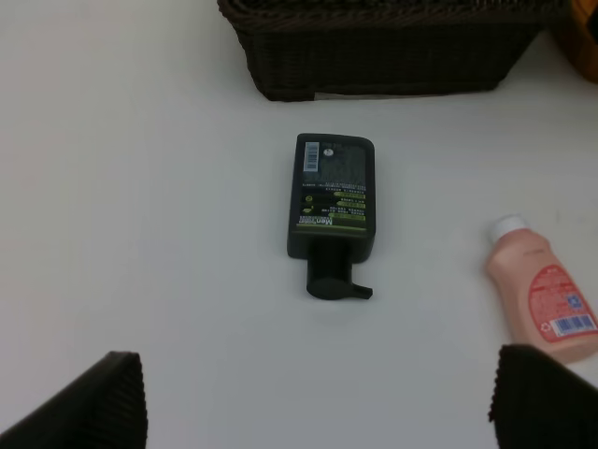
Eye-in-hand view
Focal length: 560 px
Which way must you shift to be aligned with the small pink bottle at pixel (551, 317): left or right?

Right.

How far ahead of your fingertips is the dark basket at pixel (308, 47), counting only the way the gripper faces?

About 0.388 meters.

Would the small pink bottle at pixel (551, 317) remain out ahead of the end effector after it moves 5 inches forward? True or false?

True.

